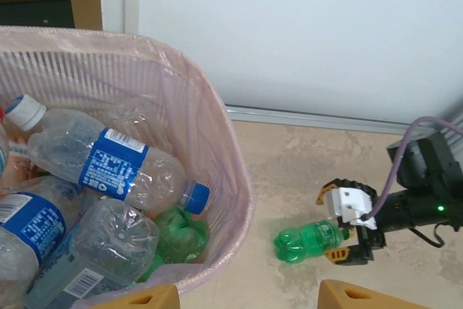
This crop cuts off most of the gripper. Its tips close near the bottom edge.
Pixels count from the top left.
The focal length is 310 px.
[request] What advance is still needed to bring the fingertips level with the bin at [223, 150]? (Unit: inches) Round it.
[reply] 8 inches
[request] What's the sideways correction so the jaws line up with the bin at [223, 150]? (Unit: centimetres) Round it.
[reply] 2 centimetres left
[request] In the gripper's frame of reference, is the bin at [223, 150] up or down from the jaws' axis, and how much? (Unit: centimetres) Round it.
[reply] 3 centimetres down
